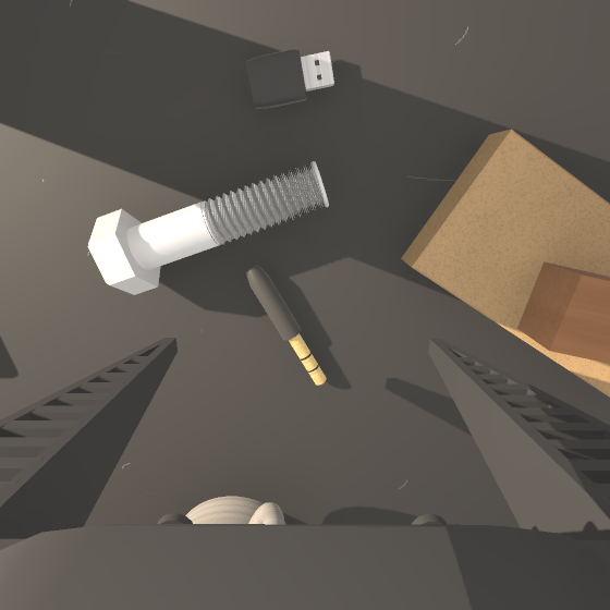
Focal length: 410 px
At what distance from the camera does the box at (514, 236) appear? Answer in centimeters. 16.9 centimetres.
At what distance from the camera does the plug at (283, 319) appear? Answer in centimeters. 19.2 centimetres.
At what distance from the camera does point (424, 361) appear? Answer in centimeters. 21.0 centimetres.
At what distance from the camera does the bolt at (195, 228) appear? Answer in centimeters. 16.5 centimetres.
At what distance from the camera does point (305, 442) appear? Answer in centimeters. 22.4 centimetres.
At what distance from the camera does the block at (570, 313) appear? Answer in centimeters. 15.3 centimetres.
